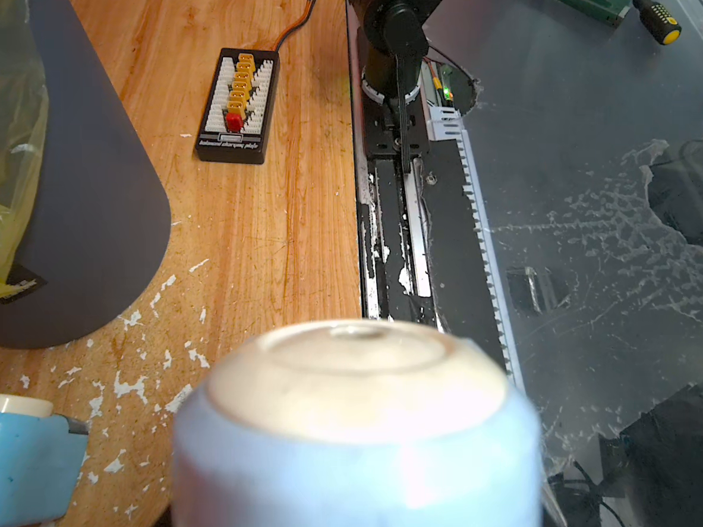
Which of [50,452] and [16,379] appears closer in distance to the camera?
[50,452]

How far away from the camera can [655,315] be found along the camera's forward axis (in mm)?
368

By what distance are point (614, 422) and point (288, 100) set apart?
431 mm

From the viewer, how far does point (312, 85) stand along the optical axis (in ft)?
1.524

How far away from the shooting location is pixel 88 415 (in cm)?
31.3

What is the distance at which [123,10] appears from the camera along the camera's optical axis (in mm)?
503

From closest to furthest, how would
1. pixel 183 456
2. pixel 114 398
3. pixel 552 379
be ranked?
pixel 183 456, pixel 114 398, pixel 552 379

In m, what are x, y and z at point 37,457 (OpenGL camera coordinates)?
(-0.182, -0.105, -0.240)

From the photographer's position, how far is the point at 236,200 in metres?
0.396

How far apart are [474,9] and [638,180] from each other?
0.305m

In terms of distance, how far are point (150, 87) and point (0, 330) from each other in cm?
28.8

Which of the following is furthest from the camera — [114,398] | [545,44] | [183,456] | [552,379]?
[545,44]

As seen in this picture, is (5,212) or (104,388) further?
(104,388)

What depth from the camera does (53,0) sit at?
197mm

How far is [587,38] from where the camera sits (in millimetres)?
526

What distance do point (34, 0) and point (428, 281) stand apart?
1.044 ft

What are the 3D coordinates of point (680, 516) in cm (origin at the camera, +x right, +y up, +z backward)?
(24.5, -17.6, -30.4)

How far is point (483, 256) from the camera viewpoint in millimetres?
383

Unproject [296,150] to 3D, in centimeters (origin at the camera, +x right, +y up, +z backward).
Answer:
(-5.9, 11.5, -42.5)

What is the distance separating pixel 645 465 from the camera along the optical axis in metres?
0.316

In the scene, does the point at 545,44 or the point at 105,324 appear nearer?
the point at 105,324

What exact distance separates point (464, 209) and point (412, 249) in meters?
0.071

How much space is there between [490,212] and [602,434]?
0.202 metres
